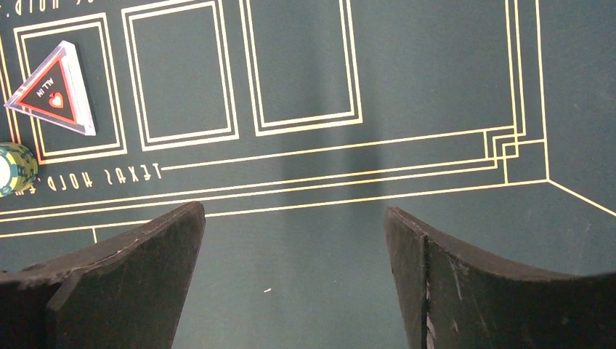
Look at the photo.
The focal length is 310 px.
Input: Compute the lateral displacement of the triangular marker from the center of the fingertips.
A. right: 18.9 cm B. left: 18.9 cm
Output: B
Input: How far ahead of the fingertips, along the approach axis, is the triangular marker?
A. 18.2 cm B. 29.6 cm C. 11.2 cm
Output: C
